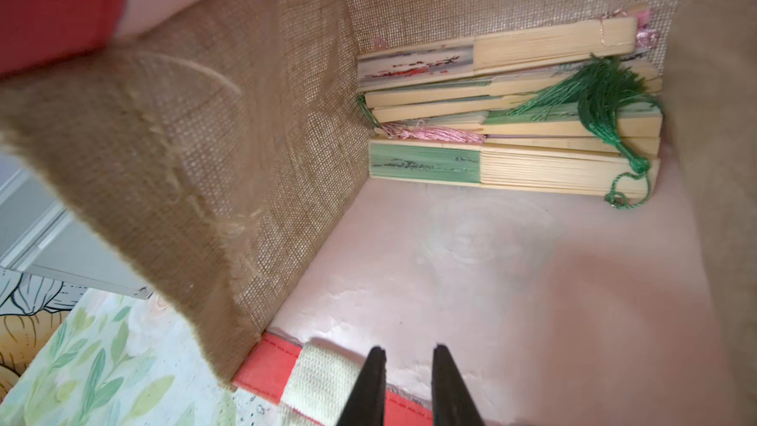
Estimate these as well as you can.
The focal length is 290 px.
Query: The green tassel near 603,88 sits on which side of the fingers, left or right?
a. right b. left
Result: a
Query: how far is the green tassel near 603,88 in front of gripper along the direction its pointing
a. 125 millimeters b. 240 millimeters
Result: a
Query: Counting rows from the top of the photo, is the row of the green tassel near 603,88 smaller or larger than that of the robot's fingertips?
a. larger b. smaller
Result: b
